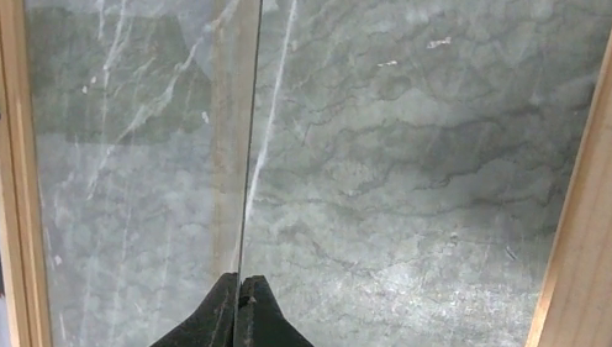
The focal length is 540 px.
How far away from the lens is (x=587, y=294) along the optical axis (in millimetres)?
139

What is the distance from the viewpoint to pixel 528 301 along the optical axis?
0.515 ft

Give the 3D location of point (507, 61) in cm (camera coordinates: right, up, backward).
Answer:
(5.4, 3.0, -15.1)

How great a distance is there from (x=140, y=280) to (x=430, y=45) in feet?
0.64

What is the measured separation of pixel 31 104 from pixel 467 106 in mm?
266

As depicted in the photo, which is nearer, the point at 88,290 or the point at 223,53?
the point at 223,53

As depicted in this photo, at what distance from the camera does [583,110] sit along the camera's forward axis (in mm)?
142

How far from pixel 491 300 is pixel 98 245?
0.22 m

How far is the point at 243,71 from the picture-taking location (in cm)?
20.9

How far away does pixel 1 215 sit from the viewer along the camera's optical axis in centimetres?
33.0

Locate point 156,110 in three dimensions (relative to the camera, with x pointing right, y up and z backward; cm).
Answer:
(-7.0, 2.9, -24.6)

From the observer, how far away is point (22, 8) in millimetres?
303

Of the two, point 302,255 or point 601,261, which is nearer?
point 601,261

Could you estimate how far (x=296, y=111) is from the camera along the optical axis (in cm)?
19.7

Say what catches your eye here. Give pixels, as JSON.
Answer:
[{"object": "glass pane", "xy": [251, 111]}]

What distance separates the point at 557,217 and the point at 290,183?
0.303 feet

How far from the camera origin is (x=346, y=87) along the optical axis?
0.599 ft

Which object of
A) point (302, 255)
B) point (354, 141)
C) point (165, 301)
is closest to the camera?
point (354, 141)
